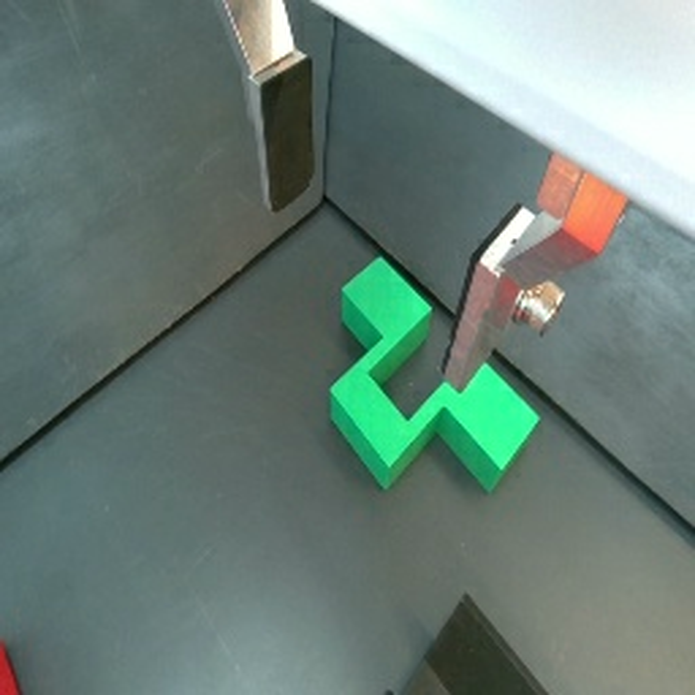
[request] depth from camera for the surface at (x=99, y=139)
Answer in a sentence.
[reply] That's 0.327 m.
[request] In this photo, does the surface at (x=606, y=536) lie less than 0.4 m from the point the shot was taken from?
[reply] Yes.
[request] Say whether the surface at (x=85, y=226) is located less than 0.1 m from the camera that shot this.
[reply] No.
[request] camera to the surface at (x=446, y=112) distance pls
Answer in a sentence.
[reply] I'd say 0.374 m.
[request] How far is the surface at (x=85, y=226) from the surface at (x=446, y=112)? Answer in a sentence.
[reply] It's about 0.307 m.
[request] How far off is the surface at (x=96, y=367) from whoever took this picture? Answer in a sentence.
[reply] The surface at (x=96, y=367) sits about 0.334 m away.
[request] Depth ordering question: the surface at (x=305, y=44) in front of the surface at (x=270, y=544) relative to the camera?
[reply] No.
